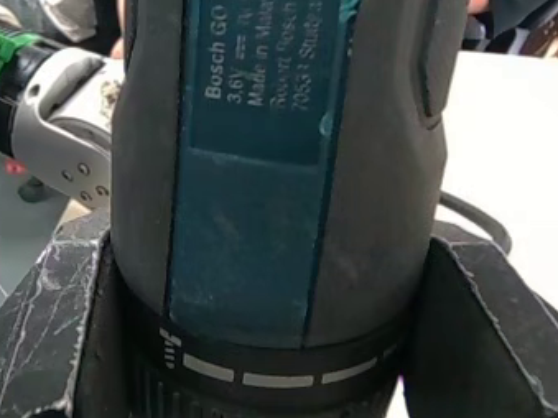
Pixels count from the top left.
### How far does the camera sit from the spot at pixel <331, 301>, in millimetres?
~69 mm

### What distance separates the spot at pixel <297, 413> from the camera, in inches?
~3.0 in

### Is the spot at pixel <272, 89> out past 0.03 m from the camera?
Yes

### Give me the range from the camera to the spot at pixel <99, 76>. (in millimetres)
~255 mm

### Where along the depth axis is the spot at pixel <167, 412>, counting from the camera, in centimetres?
~8.1 cm

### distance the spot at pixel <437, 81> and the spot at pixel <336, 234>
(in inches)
~0.7 in

